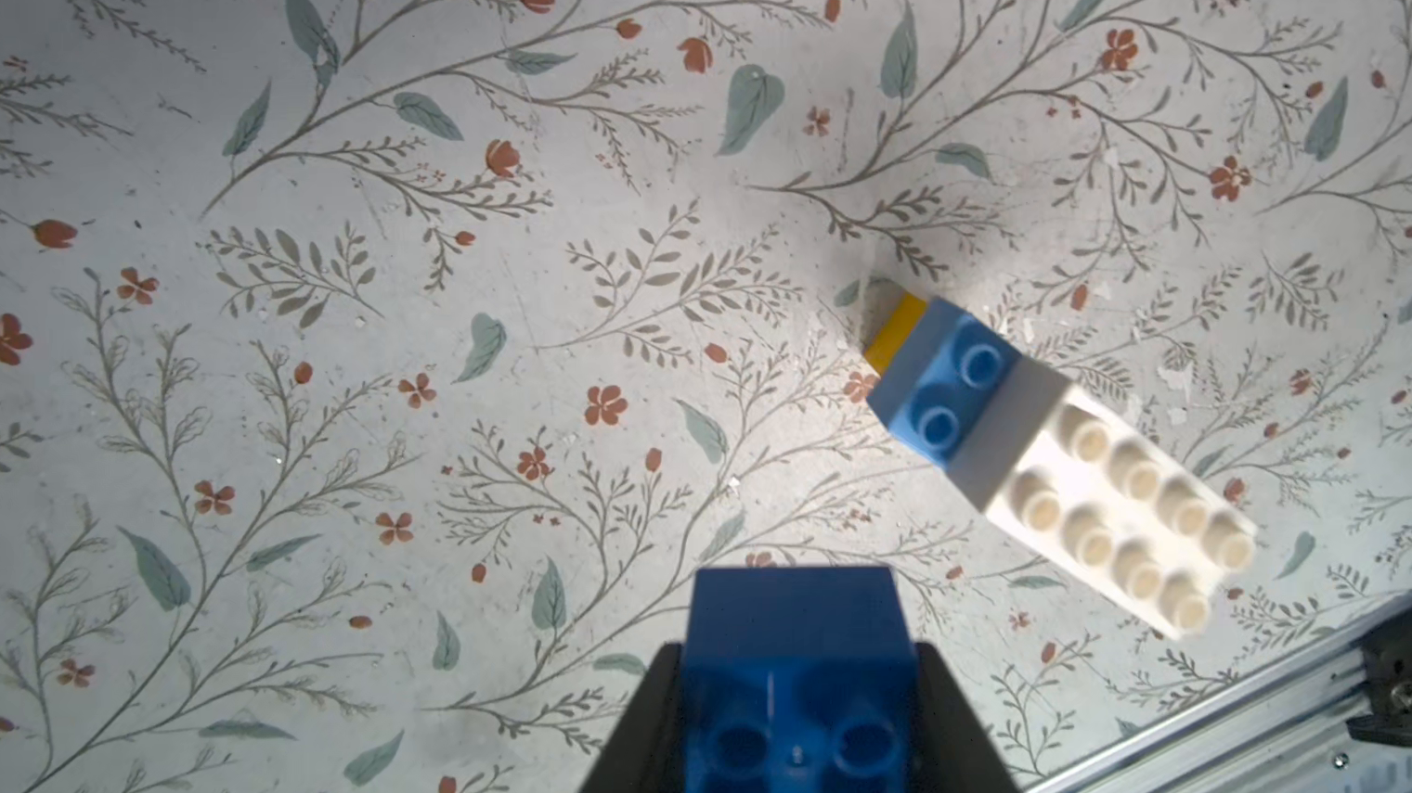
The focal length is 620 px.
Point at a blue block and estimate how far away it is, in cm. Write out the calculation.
Location: (801, 652)
Edge pixels: (685, 719), (912, 717)
Size in pixels = √((912 − 685)² + (719 − 717)²) = 227 px
True size ≈ 2.9 cm
Distance from the camera = focal length × true size / size in pixels = 620 × 2.9 / 227 = 7.9 cm
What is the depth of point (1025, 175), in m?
0.26
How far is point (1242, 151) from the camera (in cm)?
26.8
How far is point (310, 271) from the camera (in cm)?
22.1
